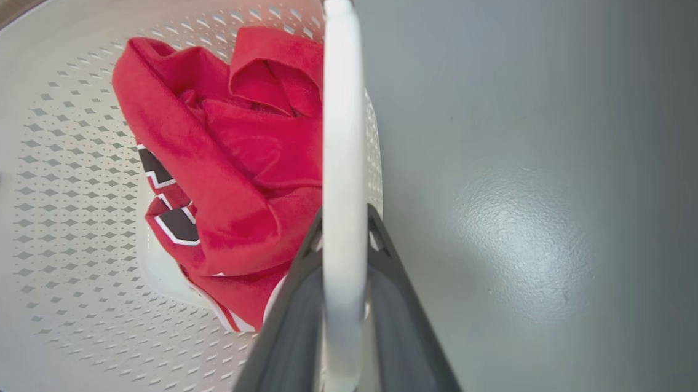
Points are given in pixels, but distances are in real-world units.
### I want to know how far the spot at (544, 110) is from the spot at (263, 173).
18.3cm

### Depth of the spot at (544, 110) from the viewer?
19.8cm

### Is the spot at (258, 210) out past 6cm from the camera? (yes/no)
Yes

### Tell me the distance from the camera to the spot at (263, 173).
16.2cm

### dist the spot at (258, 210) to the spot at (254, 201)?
0.5cm

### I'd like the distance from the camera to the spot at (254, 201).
15.4cm

